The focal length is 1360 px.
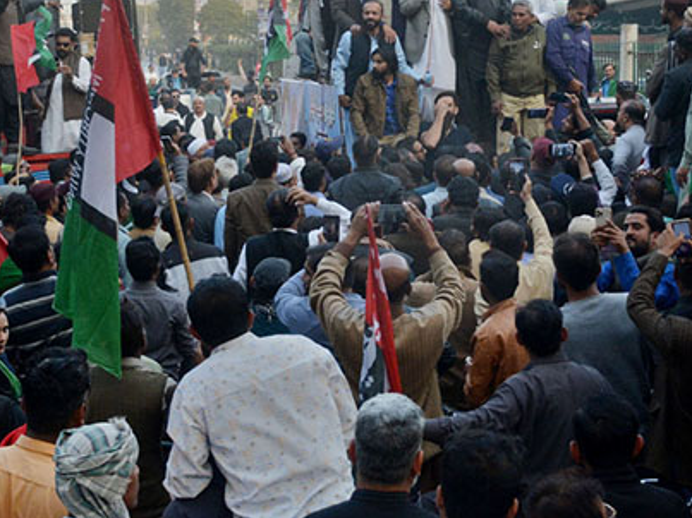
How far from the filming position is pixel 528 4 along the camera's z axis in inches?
538

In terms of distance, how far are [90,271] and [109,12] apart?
120 cm

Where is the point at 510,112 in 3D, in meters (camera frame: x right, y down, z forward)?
(1.73, -1.54, 14.11)

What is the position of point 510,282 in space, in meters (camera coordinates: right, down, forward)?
(0.76, 0.11, 6.23)

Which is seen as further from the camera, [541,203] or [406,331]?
[541,203]

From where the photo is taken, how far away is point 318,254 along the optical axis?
7211mm

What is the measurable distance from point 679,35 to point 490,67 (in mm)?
4206

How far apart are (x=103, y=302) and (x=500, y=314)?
1.77 m

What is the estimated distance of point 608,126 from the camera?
13.9 metres

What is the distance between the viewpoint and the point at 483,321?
6.30 meters

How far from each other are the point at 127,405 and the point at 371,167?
5.56 metres

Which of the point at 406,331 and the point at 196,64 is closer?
the point at 406,331

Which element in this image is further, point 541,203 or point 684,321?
point 541,203

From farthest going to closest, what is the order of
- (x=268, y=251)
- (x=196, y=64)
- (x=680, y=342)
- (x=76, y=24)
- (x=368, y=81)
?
1. (x=196, y=64)
2. (x=76, y=24)
3. (x=368, y=81)
4. (x=268, y=251)
5. (x=680, y=342)

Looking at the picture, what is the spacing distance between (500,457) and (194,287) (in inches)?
77.8

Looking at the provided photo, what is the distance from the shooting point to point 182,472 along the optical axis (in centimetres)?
503

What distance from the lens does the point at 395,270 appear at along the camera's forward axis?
609 centimetres

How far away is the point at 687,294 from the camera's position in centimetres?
631

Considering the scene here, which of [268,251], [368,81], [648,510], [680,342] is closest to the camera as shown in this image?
[648,510]

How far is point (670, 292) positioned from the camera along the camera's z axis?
268 inches

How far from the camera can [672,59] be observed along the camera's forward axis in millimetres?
10773

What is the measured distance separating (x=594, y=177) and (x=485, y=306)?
359 centimetres

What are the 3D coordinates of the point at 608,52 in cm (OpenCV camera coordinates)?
(679, -535, 3460)
